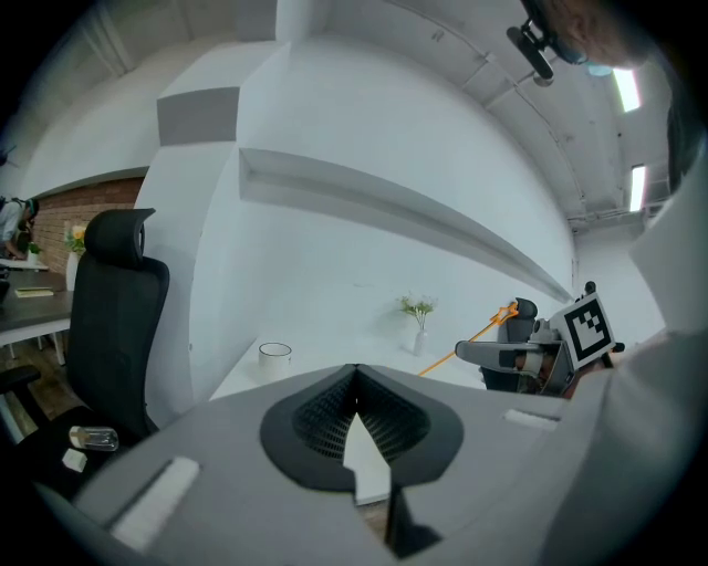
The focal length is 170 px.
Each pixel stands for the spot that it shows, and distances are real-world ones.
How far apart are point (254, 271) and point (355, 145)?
654 mm

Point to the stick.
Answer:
(480, 332)

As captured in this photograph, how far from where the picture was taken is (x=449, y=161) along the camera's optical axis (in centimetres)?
70.7

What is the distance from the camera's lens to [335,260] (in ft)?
2.316

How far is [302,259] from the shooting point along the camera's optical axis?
0.669 meters

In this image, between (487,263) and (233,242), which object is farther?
(487,263)

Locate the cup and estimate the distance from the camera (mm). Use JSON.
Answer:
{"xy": [274, 355], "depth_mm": 334}

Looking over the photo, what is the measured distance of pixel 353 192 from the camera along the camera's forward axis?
0.726 metres

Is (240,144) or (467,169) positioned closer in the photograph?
(240,144)

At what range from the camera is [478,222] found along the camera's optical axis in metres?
0.755

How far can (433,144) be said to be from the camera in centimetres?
67.9

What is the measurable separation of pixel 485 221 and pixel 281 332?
1.183m

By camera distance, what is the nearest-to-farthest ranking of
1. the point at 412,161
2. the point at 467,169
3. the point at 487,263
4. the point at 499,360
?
the point at 499,360
the point at 412,161
the point at 467,169
the point at 487,263

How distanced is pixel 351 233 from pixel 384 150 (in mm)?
393

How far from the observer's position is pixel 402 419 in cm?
6.2

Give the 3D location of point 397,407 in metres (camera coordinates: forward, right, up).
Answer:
(0.066, 0.020, -0.059)

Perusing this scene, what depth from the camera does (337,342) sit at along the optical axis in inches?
27.82

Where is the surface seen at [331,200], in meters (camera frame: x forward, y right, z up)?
(0.699, -0.105, 0.364)

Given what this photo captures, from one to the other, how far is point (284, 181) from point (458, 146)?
1.011 meters
